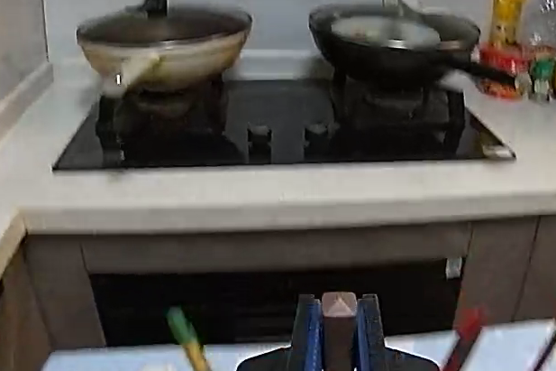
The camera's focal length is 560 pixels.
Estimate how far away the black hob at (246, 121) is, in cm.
103.1
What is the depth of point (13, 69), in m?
0.97
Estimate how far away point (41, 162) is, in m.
0.81
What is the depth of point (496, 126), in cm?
105.0
